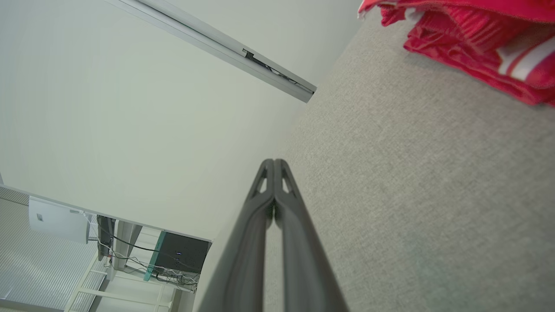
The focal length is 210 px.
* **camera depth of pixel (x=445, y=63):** 0.154 m.
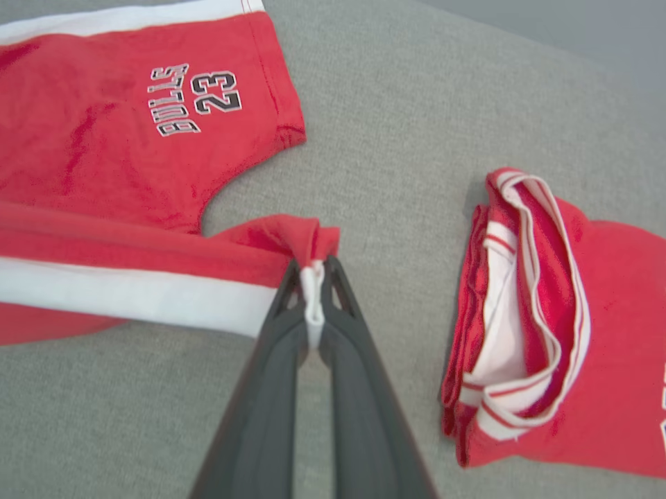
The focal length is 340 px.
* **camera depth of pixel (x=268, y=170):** 0.228 m.
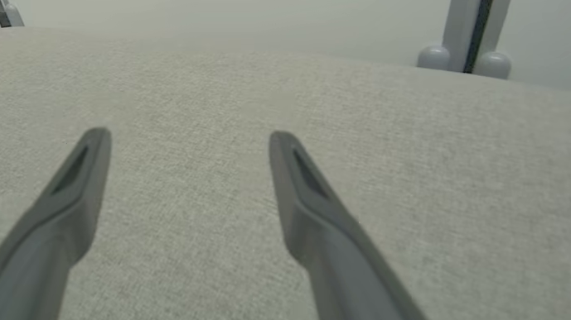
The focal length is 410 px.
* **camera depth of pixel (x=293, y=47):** 0.684 m.
